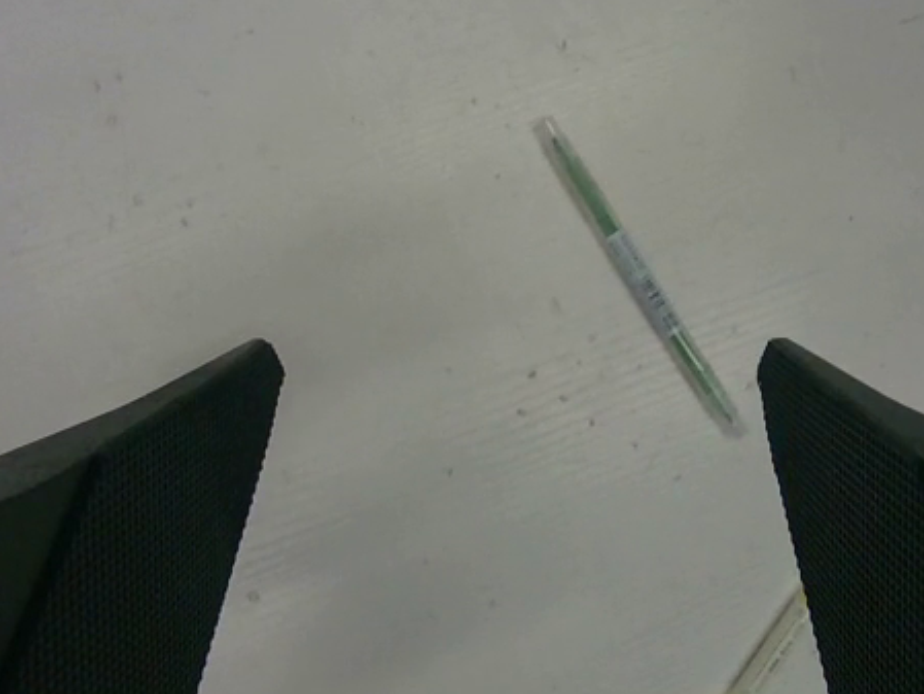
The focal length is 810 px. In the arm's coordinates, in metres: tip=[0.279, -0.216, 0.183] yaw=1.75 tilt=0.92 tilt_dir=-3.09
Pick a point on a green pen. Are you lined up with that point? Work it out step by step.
Green pen: pixel (634, 270)
Where the gripper would land if it went straight down: (450, 352)
Gap right in the picture ≈ 0.075 m
Gap up in the picture ≈ 0.033 m
Picture right, in the arm's axes = (cos(yaw), sin(yaw)) = (cos(1.75), sin(1.75)) = (-0.178, 0.984)
Picture up, in the arm's axes = (-sin(yaw), cos(yaw)) = (-0.984, -0.178)
Move = gap right * picture right + gap up * picture up = 0.075 * (-0.178, 0.984) + 0.033 * (-0.984, -0.178) = (-0.046, 0.068) m
Goal = tip + move = (0.279, -0.216) + (-0.046, 0.068) = (0.233, -0.148) m
Length of the move = sqrt((-0.046)^2 + 0.068^2) = 0.082 m
Lined up (within 0.02 m)? 0.082 >= 0.02, so no
